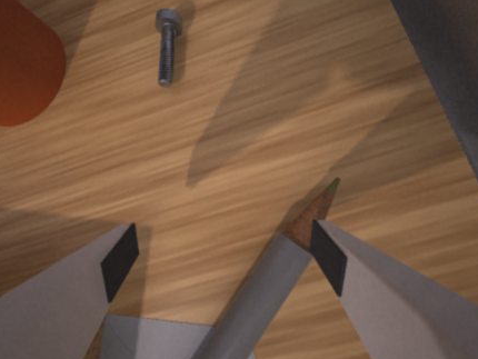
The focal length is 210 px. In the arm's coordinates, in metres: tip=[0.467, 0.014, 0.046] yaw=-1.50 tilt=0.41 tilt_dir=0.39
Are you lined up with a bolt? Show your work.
Bolt: at (168, 29)
Going straight down, the gripper lands at: (230, 227)
Offset right in the image ≈ -0.031 m
Offset up in the image ≈ 0.108 m
Image right, in the arm's axes = (cos(yaw), sin(yaw)) = (cos(-1.50), sin(-1.50)) = (0.071, -0.997)
Image up, in the arm's axes = (-sin(yaw), cos(yaw)) = (0.997, 0.071)
Move = offset right × image right + offset up × image up = -0.031 × (0.071, -0.997) + 0.108 × (0.997, 0.071) = (0.105, 0.039) m
Target = tip + move = (0.467, 0.014) + (0.105, 0.039) = (0.572, 0.053) m
Length of the move = √(0.105² + 0.039²) = 0.112 m
Lined up (within 0.02 m)? 0.112 ≥ 0.02, so no
